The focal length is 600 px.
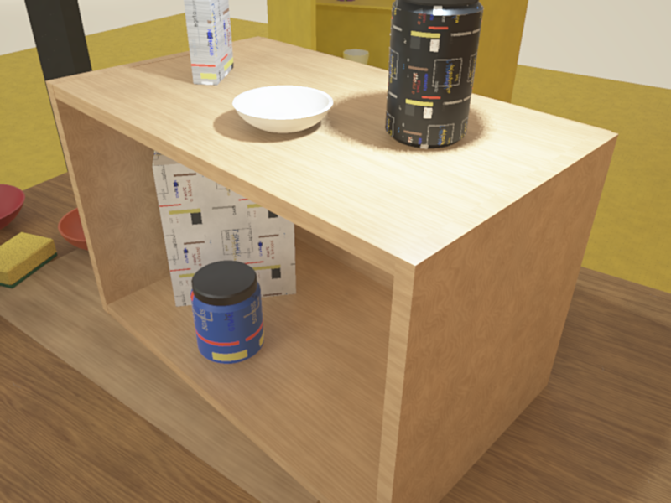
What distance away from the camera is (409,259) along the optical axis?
36.4 cm

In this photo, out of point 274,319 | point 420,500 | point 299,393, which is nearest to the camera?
point 420,500

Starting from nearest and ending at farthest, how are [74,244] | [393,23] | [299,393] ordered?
[393,23] < [299,393] < [74,244]

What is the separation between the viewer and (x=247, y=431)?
63.7 cm

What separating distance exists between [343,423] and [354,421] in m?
0.01

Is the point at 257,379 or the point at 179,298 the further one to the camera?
the point at 179,298

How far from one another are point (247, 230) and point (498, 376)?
36.5cm

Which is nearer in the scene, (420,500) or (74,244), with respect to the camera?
(420,500)

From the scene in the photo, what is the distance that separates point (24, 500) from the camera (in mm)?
577

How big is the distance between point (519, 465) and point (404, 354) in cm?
30.3

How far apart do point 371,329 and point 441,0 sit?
1.442ft

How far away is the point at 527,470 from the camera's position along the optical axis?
0.61m

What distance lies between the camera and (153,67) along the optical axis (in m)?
0.70

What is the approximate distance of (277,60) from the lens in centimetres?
73.5

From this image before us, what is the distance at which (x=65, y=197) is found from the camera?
1.10m

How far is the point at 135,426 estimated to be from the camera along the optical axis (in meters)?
0.65

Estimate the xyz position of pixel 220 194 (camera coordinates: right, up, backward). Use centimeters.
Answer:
(-14.1, 6.9, -73.1)

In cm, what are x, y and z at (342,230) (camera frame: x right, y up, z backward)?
(0.5, 1.4, -39.5)

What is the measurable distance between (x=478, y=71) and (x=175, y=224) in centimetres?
112.3

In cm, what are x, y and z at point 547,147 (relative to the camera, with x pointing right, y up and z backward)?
(18.3, 9.0, -51.6)

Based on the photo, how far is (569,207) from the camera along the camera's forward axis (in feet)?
1.72

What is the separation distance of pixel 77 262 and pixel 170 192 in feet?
0.98
